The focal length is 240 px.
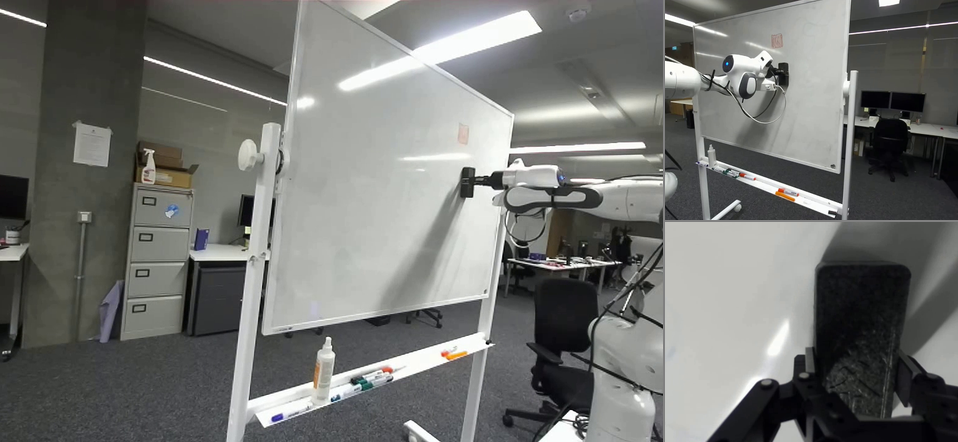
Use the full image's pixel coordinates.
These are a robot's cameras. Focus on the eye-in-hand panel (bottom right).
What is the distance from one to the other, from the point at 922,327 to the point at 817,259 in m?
0.090

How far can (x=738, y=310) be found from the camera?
17.1cm

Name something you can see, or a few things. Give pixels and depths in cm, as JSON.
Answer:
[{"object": "black block", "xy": [860, 322], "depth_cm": 13.9}]

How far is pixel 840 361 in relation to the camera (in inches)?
5.74

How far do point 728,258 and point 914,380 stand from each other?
0.443ft

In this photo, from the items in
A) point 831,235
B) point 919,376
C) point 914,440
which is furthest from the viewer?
point 831,235

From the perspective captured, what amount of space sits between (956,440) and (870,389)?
7.3cm

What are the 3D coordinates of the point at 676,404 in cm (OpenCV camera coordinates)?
(-11.1, 5.9, 19.4)

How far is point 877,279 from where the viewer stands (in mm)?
131

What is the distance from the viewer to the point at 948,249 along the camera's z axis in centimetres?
15.6

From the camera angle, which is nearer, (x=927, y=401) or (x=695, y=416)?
(x=927, y=401)

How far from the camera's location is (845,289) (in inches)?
5.20

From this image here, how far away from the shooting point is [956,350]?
7.20 inches

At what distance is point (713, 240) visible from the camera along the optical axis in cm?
15.4

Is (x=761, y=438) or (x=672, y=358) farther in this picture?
(x=672, y=358)

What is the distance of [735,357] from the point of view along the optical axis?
0.184m

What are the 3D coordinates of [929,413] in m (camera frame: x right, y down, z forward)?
(0.045, 0.031, 0.094)

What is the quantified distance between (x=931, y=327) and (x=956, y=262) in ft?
0.152
